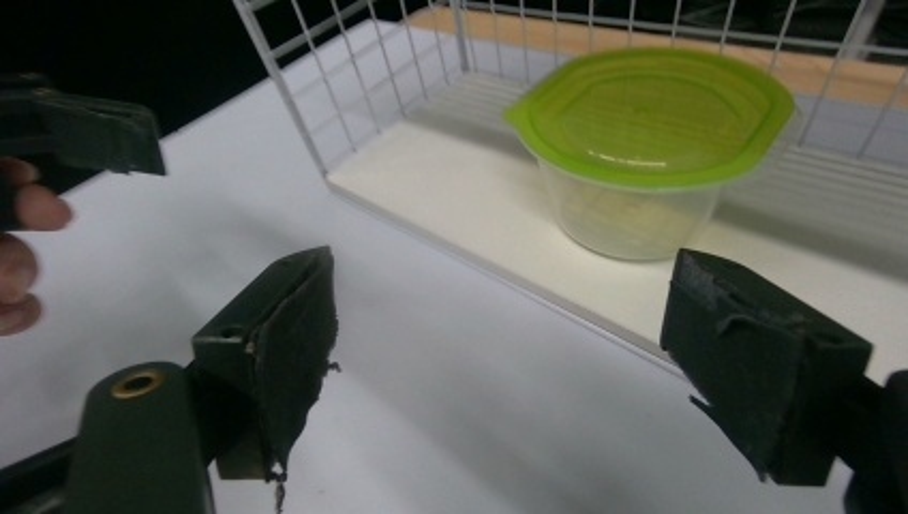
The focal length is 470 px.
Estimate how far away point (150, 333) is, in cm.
26.4
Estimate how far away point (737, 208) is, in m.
0.230
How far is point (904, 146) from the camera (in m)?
0.237
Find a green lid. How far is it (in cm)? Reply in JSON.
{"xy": [652, 118], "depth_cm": 19.8}
